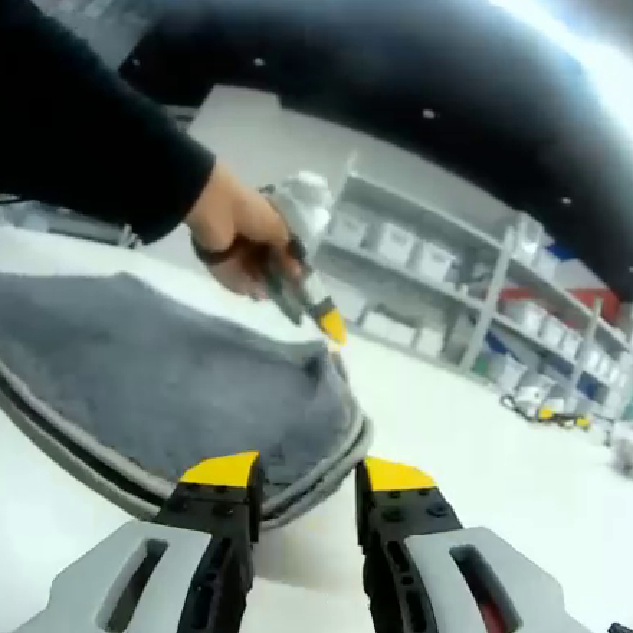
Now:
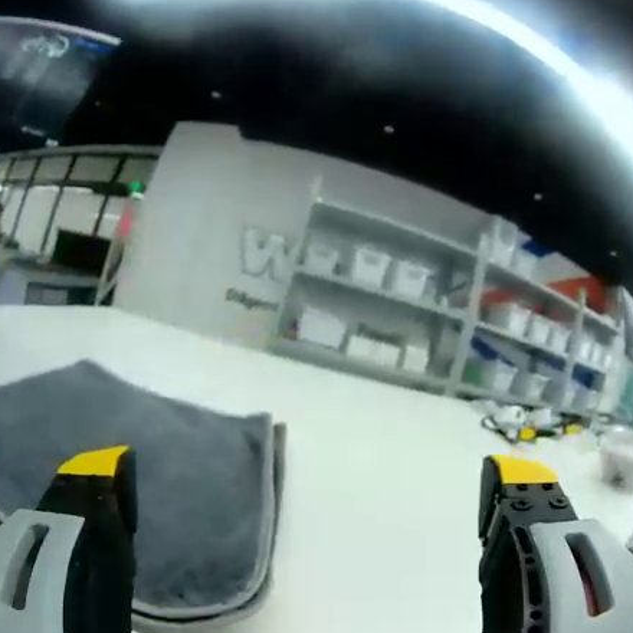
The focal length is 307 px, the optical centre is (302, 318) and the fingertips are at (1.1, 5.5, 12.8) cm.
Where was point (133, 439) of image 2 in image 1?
[179, 346]
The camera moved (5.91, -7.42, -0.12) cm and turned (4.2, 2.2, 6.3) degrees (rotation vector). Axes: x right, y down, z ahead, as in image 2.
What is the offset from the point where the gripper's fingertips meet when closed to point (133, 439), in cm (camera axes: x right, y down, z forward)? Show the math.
In image 1: (179, 346)
Lens distortion: too large to triangulate
Depth ~ 28.2 cm
Right of the camera ~ -18.7 cm
Down from the camera ~ 13.4 cm
Offset = (right, down, depth) - fingertips = (-18.7, 13.4, 28.2) - (1.1, 5.5, 12.8) = (-19.8, 7.9, 15.4) cm
Would the fingertips close on that exact spot? no
